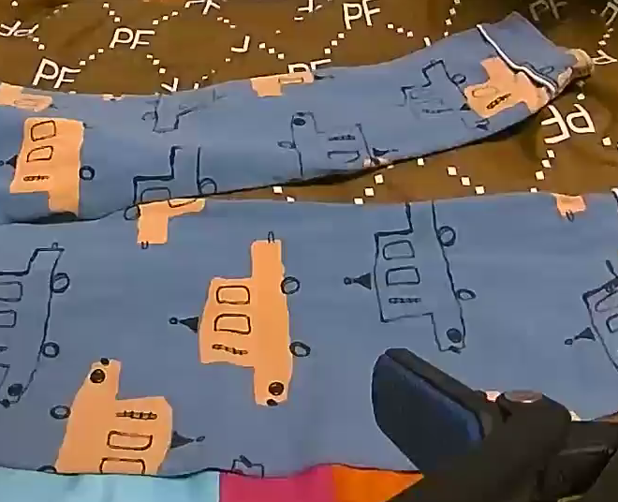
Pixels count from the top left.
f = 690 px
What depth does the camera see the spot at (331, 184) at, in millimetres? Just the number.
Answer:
378
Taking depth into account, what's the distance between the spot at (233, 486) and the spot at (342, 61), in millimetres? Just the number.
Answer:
372
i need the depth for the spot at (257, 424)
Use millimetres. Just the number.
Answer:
263
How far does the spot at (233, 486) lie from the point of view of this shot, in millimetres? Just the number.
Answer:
235
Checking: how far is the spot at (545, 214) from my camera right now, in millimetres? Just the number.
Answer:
348
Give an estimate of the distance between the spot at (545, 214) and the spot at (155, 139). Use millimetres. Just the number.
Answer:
211
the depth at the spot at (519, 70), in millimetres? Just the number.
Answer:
414
